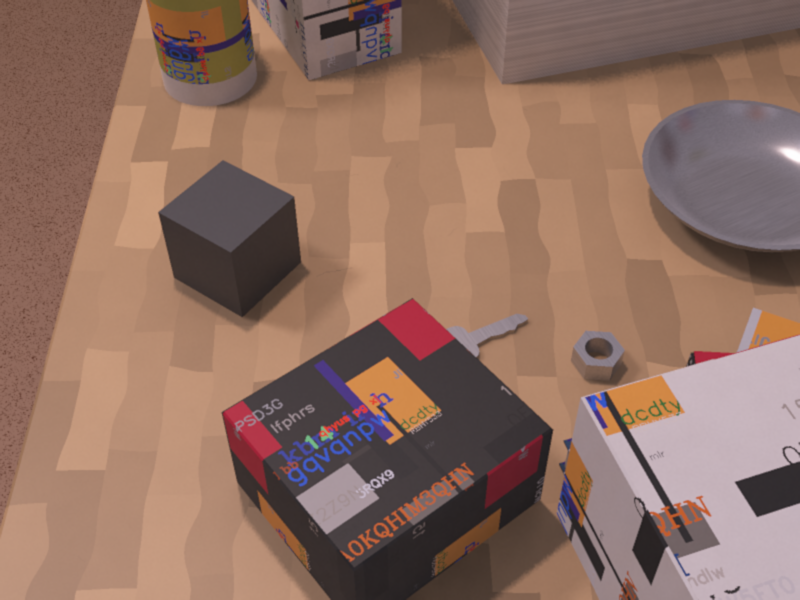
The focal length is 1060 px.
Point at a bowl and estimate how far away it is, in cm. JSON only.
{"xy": [730, 172], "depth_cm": 54.4}
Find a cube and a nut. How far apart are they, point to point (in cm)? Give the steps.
Cube: pixel (231, 237), depth ~ 46.0 cm
Nut: pixel (601, 346), depth ~ 46.8 cm
Difference in the image plane ~ 16.9 cm
Depth difference = 46.8 - 46.0 = 0.8 cm
Total distance = sqrt(difference in the image plane**2 + depth difference**2) = sqrt(16.9**2 + 0.8**2) = 16.9 cm
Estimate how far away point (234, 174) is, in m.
0.487
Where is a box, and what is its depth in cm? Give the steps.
Location: (388, 456)
Opposite edges: (278, 532), (492, 373)
Apparent size = sqrt((492 - 278)**2 + (532 - 373)**2) = 267 px
Physical size ~ 10.1 cm
Distance from the camera = focal length * physical size / apparent size = 1060 * 10.1 / 267 = 40.1 cm
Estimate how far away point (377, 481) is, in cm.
37.0
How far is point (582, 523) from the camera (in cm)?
32.7
